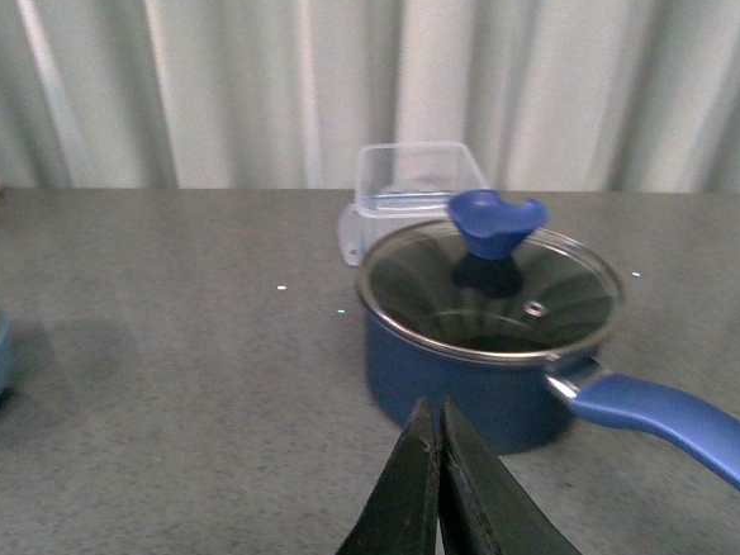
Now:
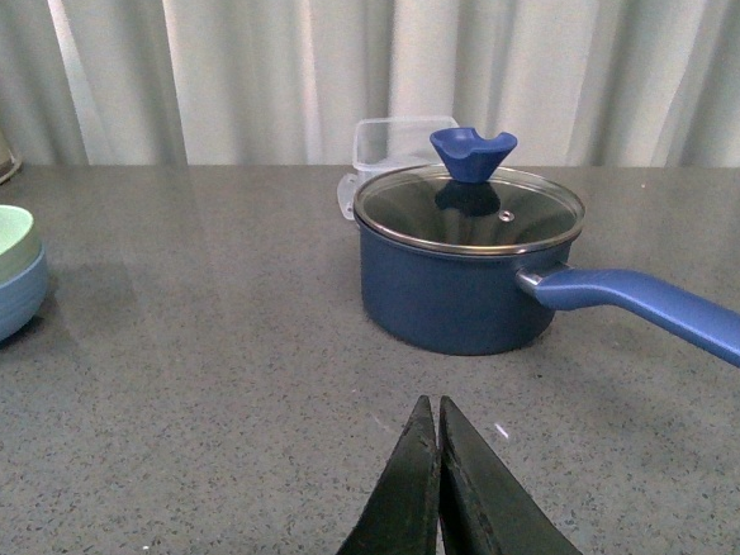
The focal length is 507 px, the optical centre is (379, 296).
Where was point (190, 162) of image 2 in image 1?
[181, 185]
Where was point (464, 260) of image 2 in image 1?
[484, 366]
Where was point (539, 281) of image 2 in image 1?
[571, 392]
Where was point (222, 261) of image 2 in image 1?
[211, 318]
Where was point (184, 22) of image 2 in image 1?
[171, 37]
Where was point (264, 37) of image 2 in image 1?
[259, 52]
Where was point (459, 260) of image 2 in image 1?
[479, 365]
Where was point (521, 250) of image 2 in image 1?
[552, 356]
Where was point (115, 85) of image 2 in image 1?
[99, 103]
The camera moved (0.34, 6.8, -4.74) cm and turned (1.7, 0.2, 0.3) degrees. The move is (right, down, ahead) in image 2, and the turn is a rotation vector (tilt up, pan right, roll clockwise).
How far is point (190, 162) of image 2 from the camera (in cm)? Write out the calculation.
In image 1: (181, 185)
Lens distortion: small
With the camera's turn undone = (181, 185) rotated by (-1.7, -0.2, -0.3) degrees = (180, 202)
Parallax in y = 202 - 162 = 40 px
Pixels from centre = 202 - 296 = -94 px
Depth = (focal length * move down - pixels from centre * move ahead) / parallax = (507 * 6.8 - (-94) * (-4.74)) / 40 = (3447.6 - 445.56) / 40 = 3002.04 / 40 = 75.1 cm
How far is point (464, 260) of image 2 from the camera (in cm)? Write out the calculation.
In image 1: (484, 366)
Lens distortion: small
With the camera's turn undone = (484, 366) rotated by (-1.7, -0.2, -0.3) degrees = (483, 381)
Parallax in y = 381 - 260 = 121 px
Pixels from centre = 381 - 296 = 85 px
Depth = (focal length * move down - pixels from centre * move ahead) / parallax = (507 * 6.8 - 85 * (-4.74)) / 121 = (3447.6 - (-402.9)) / 121 = 3850.5 / 121 = 31.8 cm
